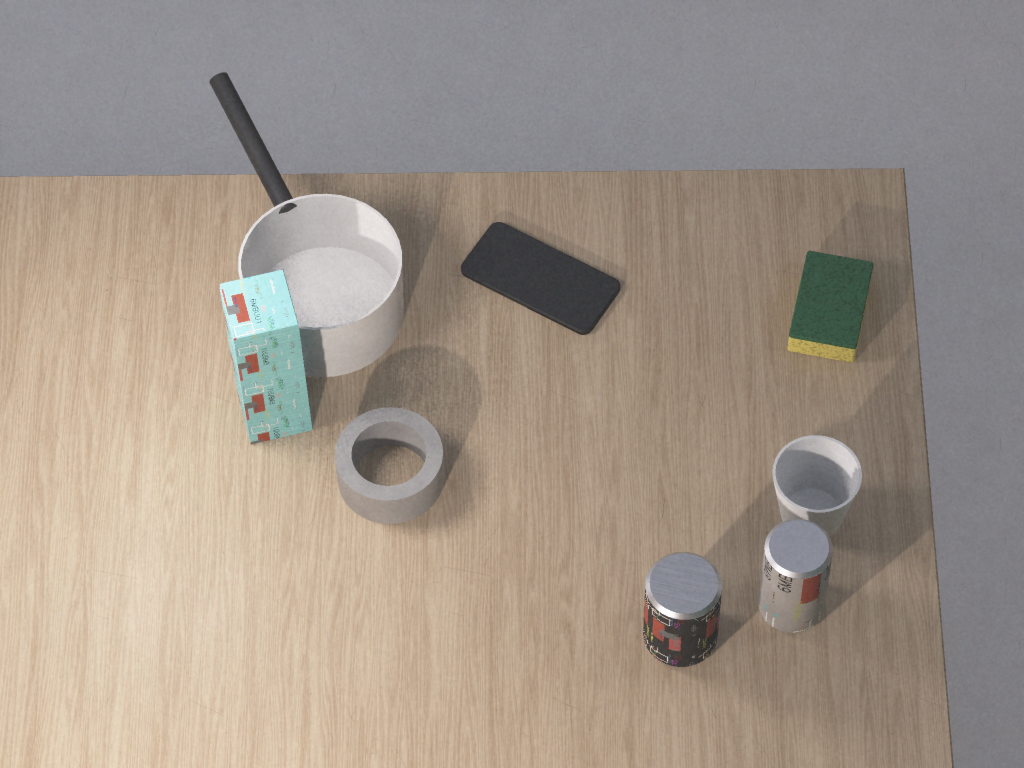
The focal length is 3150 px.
> How far is the cup near (816, 480) from me, looking through this camera? In meters, please. Number only.
3.21
> What's the distance to the sponge near (830, 306) from the camera position? In meters, please. Number only.
3.30
> Estimate, in the real 3D scene, the distance from the cup near (816, 480) to the pot near (322, 260). In meters, please. Number only.
0.59
